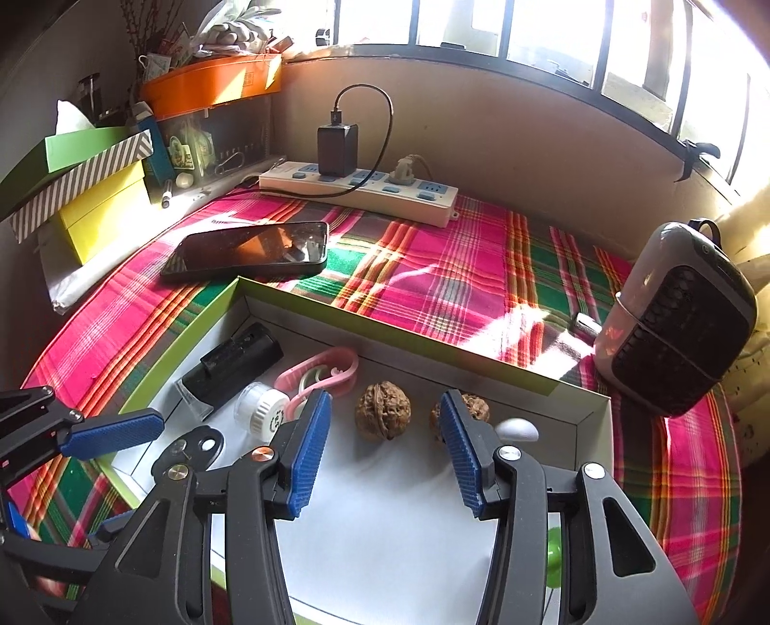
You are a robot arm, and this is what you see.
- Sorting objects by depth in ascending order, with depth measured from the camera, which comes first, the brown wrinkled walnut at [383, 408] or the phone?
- The brown wrinkled walnut
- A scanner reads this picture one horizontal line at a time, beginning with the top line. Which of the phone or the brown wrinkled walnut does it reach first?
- The phone
